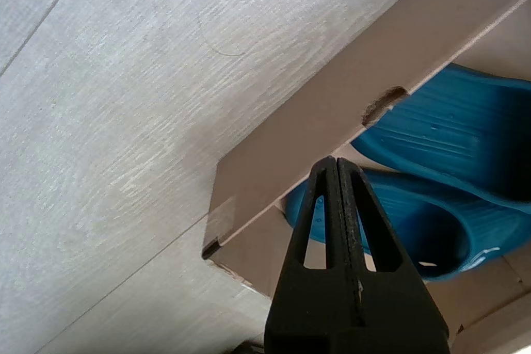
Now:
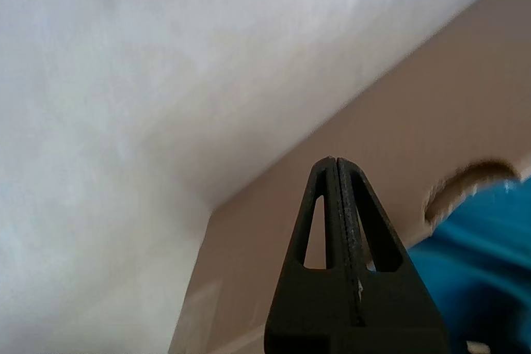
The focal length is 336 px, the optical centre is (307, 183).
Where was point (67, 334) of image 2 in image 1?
[128, 314]
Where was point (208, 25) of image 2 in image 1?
[235, 72]
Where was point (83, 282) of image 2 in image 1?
[141, 269]
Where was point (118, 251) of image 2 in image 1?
[169, 241]
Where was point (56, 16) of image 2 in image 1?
[131, 76]
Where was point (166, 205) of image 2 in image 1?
[206, 201]
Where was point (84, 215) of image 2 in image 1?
[144, 215]
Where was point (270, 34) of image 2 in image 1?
[277, 75]
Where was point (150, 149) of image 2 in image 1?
[194, 161]
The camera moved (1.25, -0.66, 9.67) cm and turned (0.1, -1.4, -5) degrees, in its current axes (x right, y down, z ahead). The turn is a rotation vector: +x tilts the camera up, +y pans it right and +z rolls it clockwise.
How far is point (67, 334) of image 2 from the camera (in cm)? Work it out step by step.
In image 1: (128, 314)
Lens distortion: small
Corrected for the turn = (128, 314) rotated by (-0.1, 1.4, 5) degrees = (128, 297)
Parallax in x = 128 − 67 = 61 px
Pixels from centre = 128 − 307 = -179 px
Depth = (focal length × move right − pixels from centre × move ahead) ÷ parallax = (336 × 1.25 − (-179) × 9.67) ÷ 61 = (420 − (-1730.93)) ÷ 61 = 2150.93 ÷ 61 = 35.3 cm
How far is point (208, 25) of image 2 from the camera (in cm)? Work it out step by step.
In image 1: (235, 72)
Lens distortion: small
Corrected for the turn = (235, 72) rotated by (-0.1, 1.4, 5) degrees = (253, 68)
Parallax in x = 253 − 208 = 45 px
Pixels from centre = 253 − 307 = -54 px
Depth = (focal length × move right − pixels from centre × move ahead) ÷ parallax = (336 × 1.25 − (-54) × 9.67) ÷ 45 = (420 − (-522.18)) ÷ 45 = 942.18 ÷ 45 = 20.9 cm
